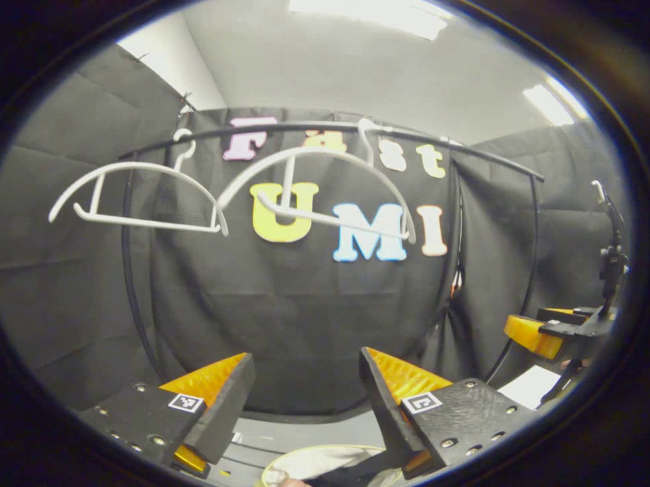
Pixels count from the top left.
- Tell me the distance from the camera to the point at (428, 254). In m, please.
= 0.893
- Relative to the camera, is the point at (248, 335) nearer than the point at (386, 213)?
= yes
- depth of the point at (249, 250)
In m, please.
= 0.876
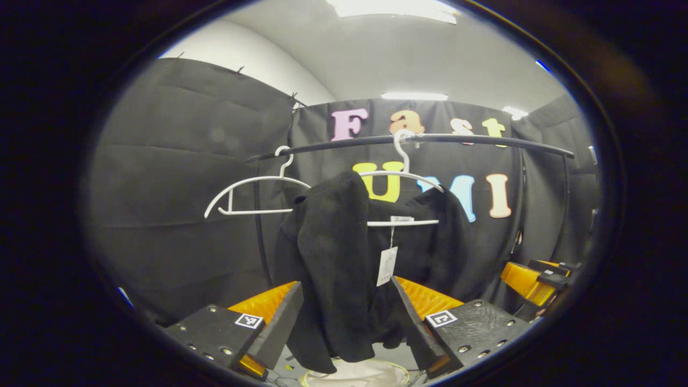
- Tell me the distance from the camera to the black knitted garment at pixel (344, 258). In m, please.
= 0.244
- Relative to the camera, is the point at (398, 219) nearer than the point at (223, 270)?
= yes
- depth of the point at (261, 242)
In m, please.
= 0.570
